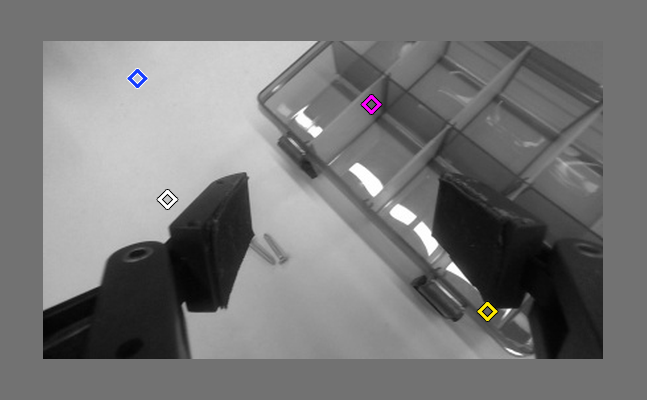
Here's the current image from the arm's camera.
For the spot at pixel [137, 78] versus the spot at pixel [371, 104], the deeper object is the spot at pixel [137, 78].
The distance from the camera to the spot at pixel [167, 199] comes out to 22 cm.
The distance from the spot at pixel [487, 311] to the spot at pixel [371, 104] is 14 cm.
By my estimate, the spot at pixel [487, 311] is 17 cm from the camera.
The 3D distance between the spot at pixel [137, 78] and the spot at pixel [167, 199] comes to 12 cm.
